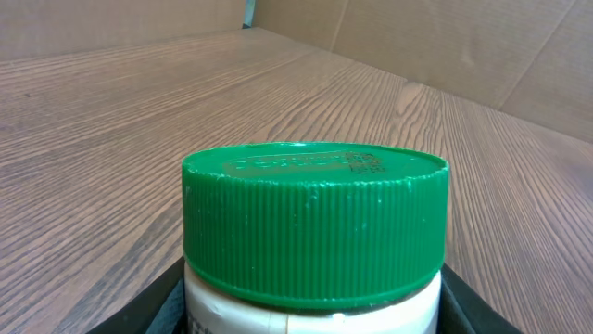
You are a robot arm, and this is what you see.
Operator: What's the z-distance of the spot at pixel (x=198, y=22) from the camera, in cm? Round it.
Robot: 53cm from the camera.
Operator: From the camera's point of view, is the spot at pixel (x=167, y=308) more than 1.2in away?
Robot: Yes
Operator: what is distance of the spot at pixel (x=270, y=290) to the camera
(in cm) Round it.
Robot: It's 5cm away.
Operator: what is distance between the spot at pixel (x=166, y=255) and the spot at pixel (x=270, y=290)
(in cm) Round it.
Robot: My estimate is 13cm.
